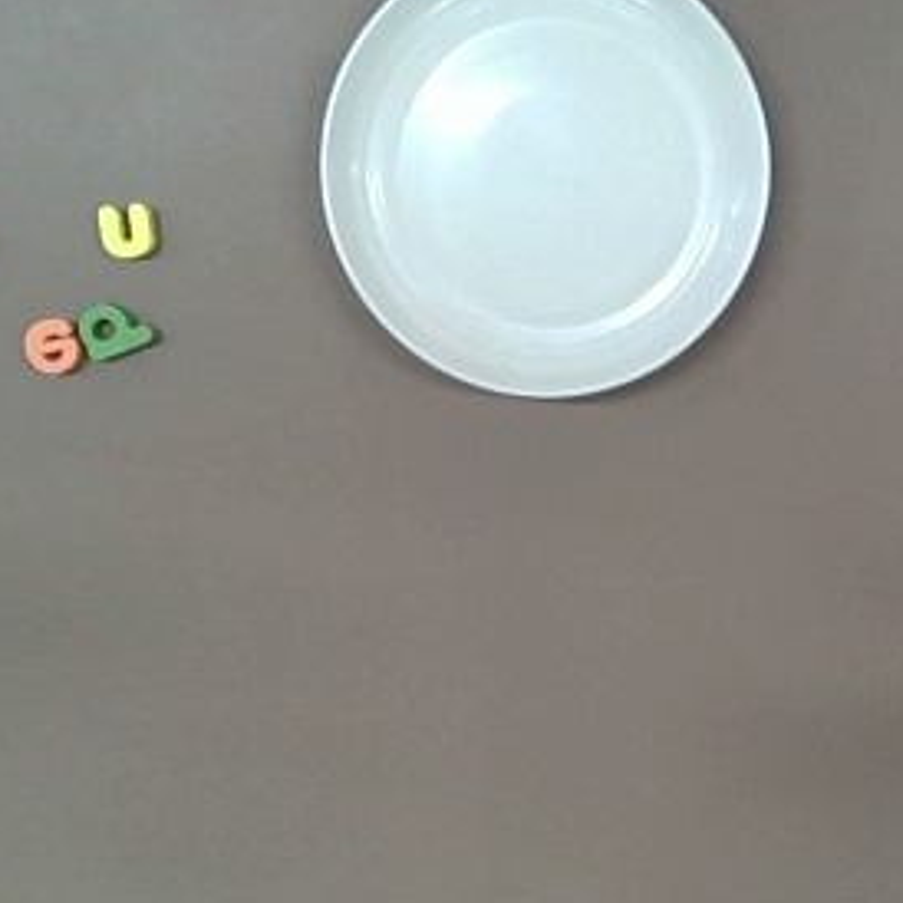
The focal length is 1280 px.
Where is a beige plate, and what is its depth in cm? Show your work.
Position in the image: (542, 169)
Edge pixels: (381, 4), (707, 330)
Span in pixels = √((707 − 381)² + (330 − 4)²) = 461 px
True span ≈ 20.2 cm
Distance from the camera = focal length × true span ÷ span in pixels = 1280 × 20.2 ÷ 461 = 56.1 cm
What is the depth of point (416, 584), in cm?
62.9
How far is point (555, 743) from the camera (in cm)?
64.3
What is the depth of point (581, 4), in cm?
56.2
